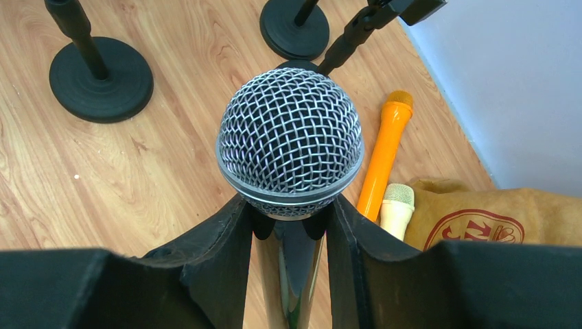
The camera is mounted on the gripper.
* **sensor-to-point (203, 89) distance:** 15.9 inches.
* **sensor-to-point (306, 41) distance:** 17.9 inches.
* **sensor-to-point (313, 83) distance:** 3.7 inches.
